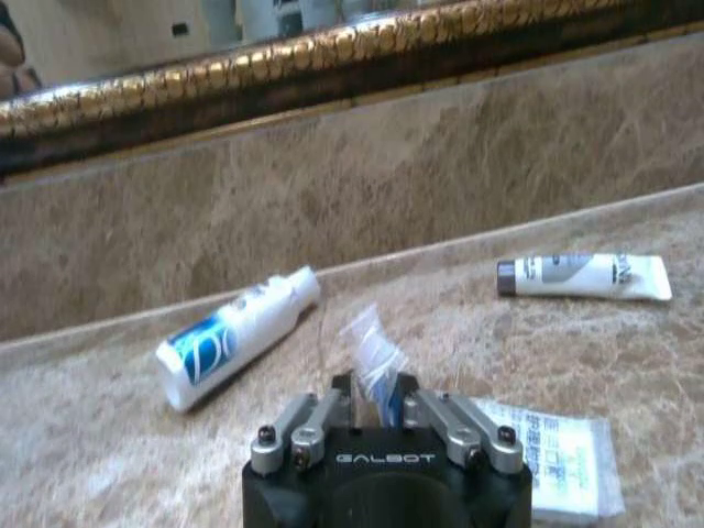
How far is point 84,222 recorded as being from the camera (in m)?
0.357

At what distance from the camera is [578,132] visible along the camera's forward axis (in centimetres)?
36.4

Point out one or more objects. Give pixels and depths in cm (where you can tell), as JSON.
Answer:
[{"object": "flat packet", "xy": [550, 459], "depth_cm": 16.3}, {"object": "clear wrapper", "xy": [374, 359]}]

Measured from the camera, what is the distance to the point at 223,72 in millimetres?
325

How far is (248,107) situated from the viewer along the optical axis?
34.1 centimetres

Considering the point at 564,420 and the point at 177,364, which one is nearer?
the point at 564,420

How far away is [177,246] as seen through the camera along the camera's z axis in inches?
14.50

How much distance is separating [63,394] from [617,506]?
38.8 cm

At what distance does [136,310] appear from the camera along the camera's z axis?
1.249 feet

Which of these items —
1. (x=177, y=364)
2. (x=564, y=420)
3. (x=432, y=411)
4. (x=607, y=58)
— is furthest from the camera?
(x=607, y=58)

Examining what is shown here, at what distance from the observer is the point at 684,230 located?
12.74 inches

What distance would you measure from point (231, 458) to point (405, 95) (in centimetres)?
28.3

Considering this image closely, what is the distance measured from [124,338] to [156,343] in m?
0.045

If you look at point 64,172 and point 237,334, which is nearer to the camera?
point 237,334

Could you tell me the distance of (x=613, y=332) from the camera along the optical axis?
0.237m

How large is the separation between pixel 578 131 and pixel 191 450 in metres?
0.407

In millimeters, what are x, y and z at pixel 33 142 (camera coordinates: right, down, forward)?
(-302, -91, 333)

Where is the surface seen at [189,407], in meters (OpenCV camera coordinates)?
(-0.120, 0.073, 0.257)
